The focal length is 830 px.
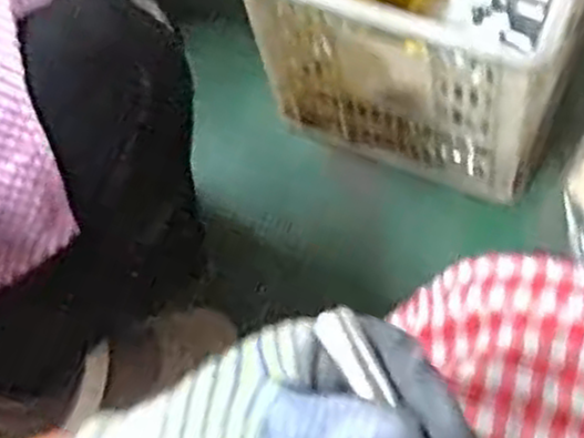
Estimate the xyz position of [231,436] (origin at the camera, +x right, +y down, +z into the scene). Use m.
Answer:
(-0.019, 0.071, 0.292)

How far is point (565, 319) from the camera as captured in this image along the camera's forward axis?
0.437 meters

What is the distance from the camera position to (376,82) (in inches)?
31.47

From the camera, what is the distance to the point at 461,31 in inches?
31.72

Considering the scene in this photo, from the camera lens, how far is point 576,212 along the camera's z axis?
0.580m

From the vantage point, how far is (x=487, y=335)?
17.70 inches

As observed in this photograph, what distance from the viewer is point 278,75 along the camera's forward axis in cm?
87.1

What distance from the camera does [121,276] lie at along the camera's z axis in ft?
2.232

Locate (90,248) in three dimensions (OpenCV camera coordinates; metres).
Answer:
(-0.153, 0.020, 0.662)

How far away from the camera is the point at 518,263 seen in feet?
1.578

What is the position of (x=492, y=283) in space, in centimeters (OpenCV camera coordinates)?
(11.6, 3.5, 48.0)

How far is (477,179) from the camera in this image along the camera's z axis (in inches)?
34.54
